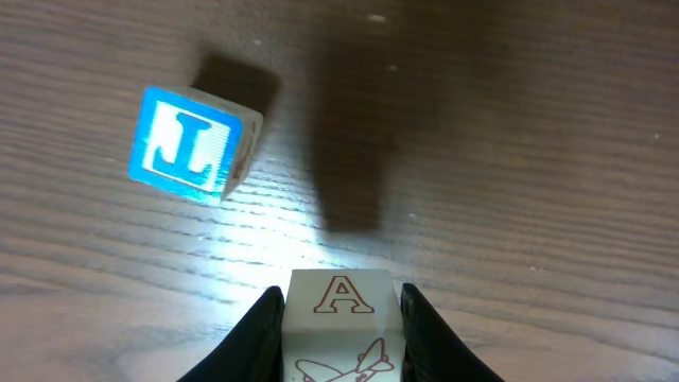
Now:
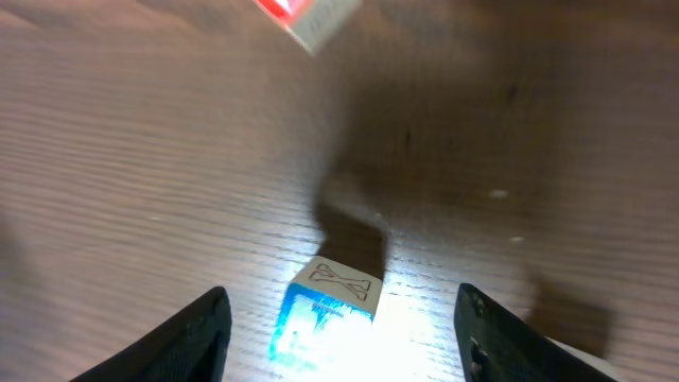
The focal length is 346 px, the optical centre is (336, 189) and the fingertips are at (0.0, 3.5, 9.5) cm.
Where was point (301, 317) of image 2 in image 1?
[165, 127]
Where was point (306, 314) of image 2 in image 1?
[170, 123]
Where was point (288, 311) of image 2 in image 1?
[151, 117]
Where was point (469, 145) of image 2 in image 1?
out of view
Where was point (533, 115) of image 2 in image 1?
out of view
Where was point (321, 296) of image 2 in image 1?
[186, 101]
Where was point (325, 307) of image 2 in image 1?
[190, 114]
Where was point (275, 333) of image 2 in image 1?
[138, 146]
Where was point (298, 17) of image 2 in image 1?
out of view
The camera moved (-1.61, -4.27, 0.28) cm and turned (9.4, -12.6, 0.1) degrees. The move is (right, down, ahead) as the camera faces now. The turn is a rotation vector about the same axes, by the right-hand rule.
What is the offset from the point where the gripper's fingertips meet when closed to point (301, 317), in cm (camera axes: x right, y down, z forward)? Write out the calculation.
Match in image 1: (165, 127)
Lens distortion: small
Corrected for the turn = (165, 127) rotated by (-9.4, 12.6, -0.1) degrees = (253, 187)
Shift in y = 187 − 317 = -130 px
Pixels from centre = 187 − 189 = -2 px
Depth = (focal length × move down − pixels from centre × move ahead) / shift = (346 × (-4.27) − (-2) × 0.28) / (-130) = (-1477.42 − (-0.56)) / (-130) = -1476.86 / (-130) = 11.4 cm
Right of the camera = (x − centre x) × depth / focal length = (301 − 336) × 11.4 / 346 = -1.2 cm
Down from the camera = (y − centre y) × depth / focal length = (317 − 189) × 11.4 / 346 = 4.2 cm
Offset = (right, down, depth) − fingertips = (-1.2, 4.2, 11.4) − (0.0, 3.5, 9.5) = (-1.2, 0.7, 1.9) cm
Is that point where the fingertips would close? maybe
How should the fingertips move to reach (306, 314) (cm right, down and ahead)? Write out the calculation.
Match in image 1: (170, 123)
Lens distortion: small
Corrected for the turn = (170, 123) rotated by (-9.4, 12.6, -0.1) degrees = (258, 184)
Shift in y = 184 − 314 = -130 px
Pixels from centre = 184 − 189 = -5 px
Depth = (focal length × move down − pixels from centre × move ahead) / shift = (346 × (-4.27) − (-5) × 0.28) / (-130) = (-1477.42 − (-1.4)) / (-130) = -1476.02 / (-130) = 11.4 cm
Right of the camera = (x − centre x) × depth / focal length = (306 − 336) × 11.4 / 346 = -1.0 cm
Down from the camera = (y − centre y) × depth / focal length = (314 − 189) × 11.4 / 346 = 4.1 cm
Offset = (right, down, depth) − fingertips = (-1.0, 4.1, 11.4) − (0.0, 3.5, 9.5) = (-1.0, 0.6, 1.9) cm
Is that point where the fingertips would close? maybe
